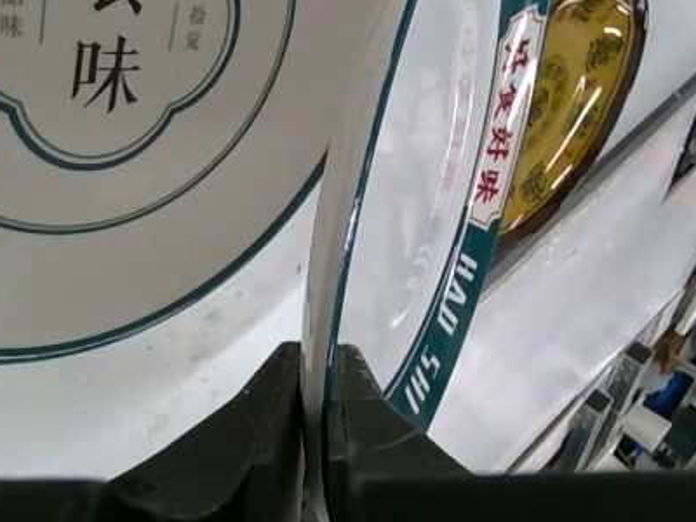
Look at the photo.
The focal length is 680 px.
Who's closer to the camera, the point at <237, 294> or the point at <159, 100>?
point at <159, 100>

How much distance separates the camera from the point at <409, 77>, in centimeters?
18.2

Say the depth of the point at <134, 387>. In centimeters, please.
24.9

What's the range from the camera to the point at <272, 397>, in centimeters?
10.9

